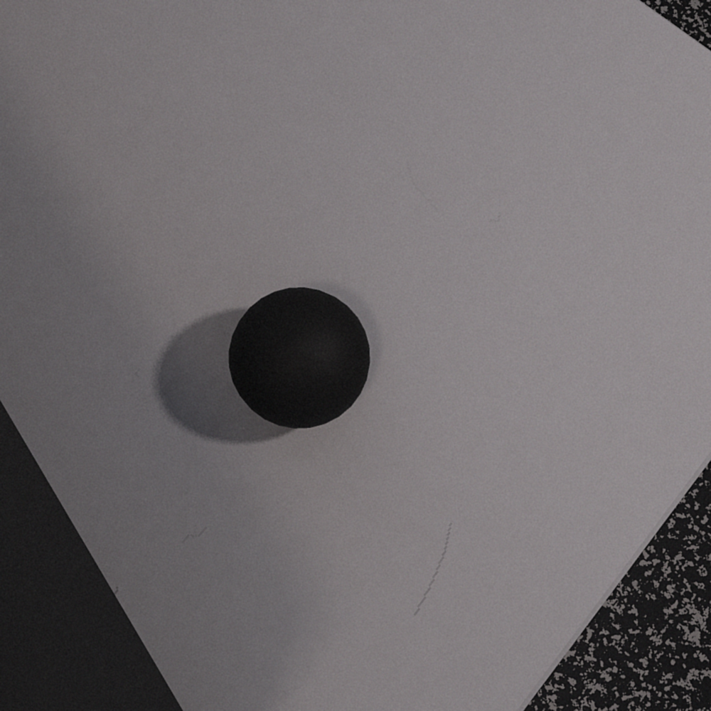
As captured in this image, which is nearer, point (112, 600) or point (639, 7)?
point (112, 600)

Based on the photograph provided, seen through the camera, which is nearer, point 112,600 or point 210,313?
point 112,600

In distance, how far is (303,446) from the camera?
26.4cm

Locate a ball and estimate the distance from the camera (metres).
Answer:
[299, 357], 0.229 metres

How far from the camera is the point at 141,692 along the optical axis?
0.226 metres

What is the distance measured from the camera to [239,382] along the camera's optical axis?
0.239 meters

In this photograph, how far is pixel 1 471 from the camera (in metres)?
0.229

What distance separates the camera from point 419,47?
28.9cm

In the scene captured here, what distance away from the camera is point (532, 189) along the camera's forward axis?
28.0 centimetres

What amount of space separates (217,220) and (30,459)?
92 millimetres

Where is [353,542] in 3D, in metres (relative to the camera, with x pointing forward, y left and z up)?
(0.259, 0.001, -0.055)

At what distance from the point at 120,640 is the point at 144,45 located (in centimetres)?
18.6

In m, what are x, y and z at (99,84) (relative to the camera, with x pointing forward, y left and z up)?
(0.286, 0.083, 0.088)

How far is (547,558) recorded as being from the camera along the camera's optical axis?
25.8 centimetres

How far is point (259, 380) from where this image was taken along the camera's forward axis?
232 millimetres

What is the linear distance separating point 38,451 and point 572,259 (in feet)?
0.569

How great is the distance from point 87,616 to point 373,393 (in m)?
0.101

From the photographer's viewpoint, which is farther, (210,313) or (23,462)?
(210,313)
